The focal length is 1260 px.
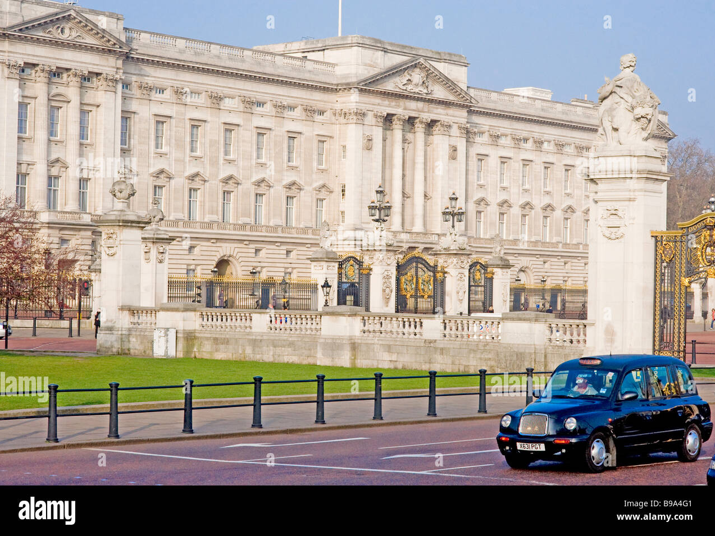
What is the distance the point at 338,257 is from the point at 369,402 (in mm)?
19335

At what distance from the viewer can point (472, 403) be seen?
27.4 m

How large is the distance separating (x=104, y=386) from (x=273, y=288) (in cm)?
2063

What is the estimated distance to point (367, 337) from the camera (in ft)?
123

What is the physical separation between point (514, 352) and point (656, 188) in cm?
601

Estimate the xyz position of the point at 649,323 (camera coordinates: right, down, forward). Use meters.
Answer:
(6.77, 1.29, 29.35)

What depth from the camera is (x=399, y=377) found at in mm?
23892

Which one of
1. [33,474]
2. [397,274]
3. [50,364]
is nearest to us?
[33,474]

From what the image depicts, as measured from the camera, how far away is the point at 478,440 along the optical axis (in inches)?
820

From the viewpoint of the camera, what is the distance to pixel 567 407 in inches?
677

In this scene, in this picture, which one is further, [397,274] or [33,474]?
[397,274]

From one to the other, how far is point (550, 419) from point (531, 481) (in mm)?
1214

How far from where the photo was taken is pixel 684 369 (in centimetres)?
1901

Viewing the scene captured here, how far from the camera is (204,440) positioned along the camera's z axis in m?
20.7

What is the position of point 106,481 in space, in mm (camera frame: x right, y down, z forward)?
(-3135, 2671, 15800)

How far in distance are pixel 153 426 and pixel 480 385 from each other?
257 inches

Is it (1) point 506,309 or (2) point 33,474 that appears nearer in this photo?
(2) point 33,474

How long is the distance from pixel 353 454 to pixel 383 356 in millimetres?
18099

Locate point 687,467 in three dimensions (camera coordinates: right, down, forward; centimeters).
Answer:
(457, 277, 1748)

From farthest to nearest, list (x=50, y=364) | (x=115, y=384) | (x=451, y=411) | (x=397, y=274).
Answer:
(x=397, y=274)
(x=50, y=364)
(x=451, y=411)
(x=115, y=384)

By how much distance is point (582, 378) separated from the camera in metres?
18.1

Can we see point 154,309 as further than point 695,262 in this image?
Yes

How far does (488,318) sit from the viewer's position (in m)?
34.3
